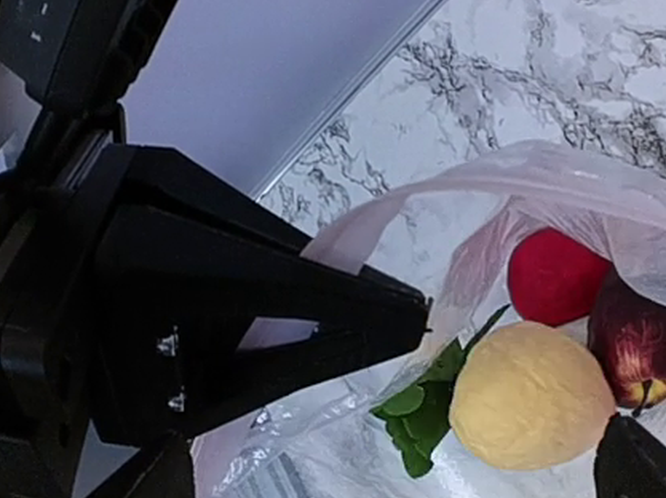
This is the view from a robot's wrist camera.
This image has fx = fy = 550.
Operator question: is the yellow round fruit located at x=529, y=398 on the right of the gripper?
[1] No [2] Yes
2

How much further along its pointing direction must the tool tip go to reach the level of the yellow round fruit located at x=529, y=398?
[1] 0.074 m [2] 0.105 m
2

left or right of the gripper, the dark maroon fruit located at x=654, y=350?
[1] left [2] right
2

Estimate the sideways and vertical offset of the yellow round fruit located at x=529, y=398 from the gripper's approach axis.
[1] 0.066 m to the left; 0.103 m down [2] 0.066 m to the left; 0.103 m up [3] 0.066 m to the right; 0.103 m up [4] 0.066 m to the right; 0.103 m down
4

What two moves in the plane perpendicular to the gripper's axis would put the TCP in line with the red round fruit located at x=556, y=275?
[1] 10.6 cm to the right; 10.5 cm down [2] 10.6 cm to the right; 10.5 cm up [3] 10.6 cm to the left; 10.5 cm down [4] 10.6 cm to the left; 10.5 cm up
1

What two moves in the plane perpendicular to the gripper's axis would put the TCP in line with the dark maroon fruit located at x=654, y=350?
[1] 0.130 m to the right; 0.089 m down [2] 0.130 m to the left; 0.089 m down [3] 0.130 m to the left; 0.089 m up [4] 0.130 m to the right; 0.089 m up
1

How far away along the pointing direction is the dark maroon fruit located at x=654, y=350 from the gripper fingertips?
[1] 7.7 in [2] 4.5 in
2

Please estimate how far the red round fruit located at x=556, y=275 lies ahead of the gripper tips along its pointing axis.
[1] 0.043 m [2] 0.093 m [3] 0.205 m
3

